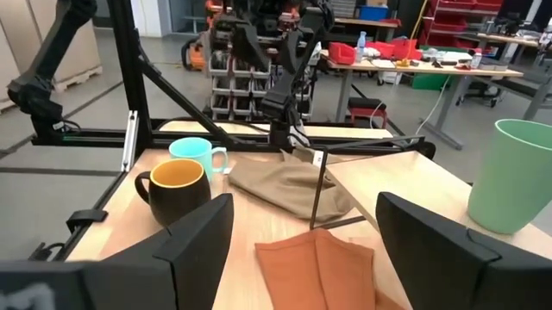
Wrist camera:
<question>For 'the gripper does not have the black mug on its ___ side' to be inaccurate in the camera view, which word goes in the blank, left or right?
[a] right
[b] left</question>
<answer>[b] left</answer>
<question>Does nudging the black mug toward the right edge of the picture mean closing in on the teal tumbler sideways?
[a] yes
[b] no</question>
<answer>[a] yes</answer>
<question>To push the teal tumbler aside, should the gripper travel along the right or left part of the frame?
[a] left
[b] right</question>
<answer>[b] right</answer>
